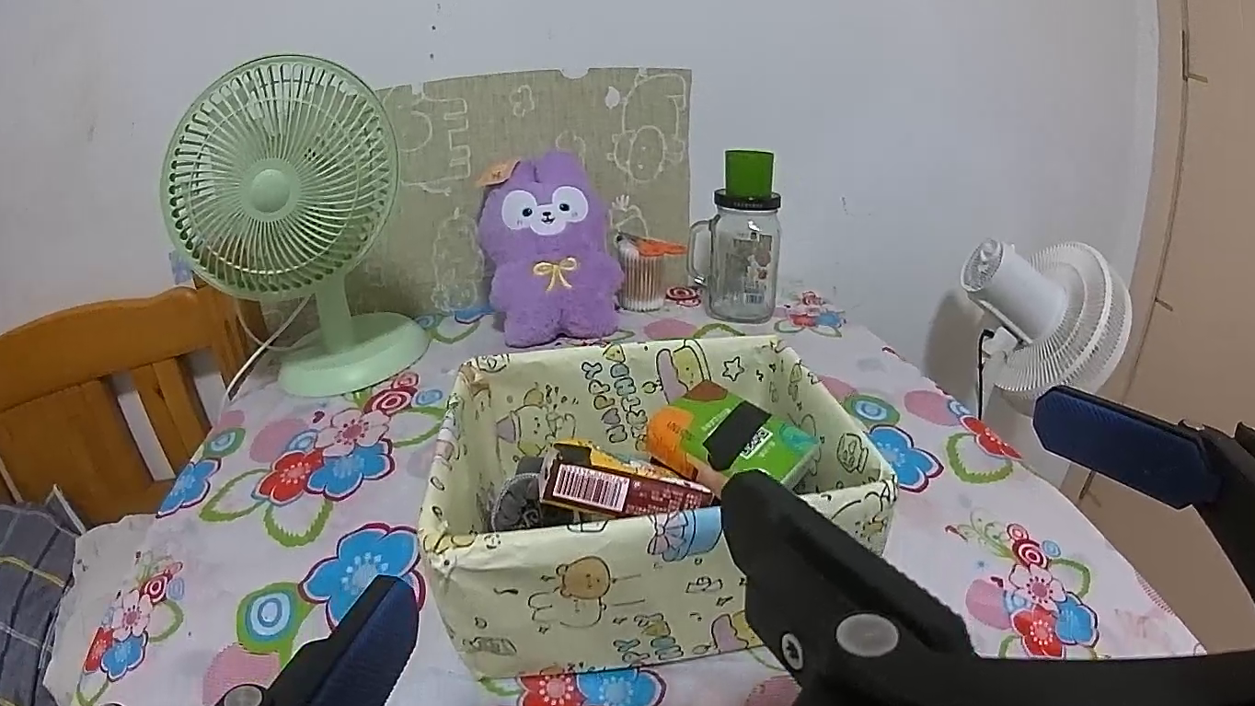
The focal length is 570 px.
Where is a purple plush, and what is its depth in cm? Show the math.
Position in the image: (543, 225)
Edges: (490, 259), (606, 239)
Size in the image = √((606 − 490)² + (259 − 239)²) = 118 px
True size ≈ 12.3 cm
Distance = focal length × true size ÷ size in the image = 570 × 12.3 ÷ 118 = 59.4 cm
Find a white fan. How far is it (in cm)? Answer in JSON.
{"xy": [1059, 305], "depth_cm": 64.1}
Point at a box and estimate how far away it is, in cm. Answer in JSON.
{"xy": [656, 586], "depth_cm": 21.5}
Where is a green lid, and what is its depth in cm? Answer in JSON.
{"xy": [748, 167], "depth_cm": 53.1}
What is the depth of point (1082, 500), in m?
1.099
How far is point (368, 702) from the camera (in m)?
0.084
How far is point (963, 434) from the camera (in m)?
0.418
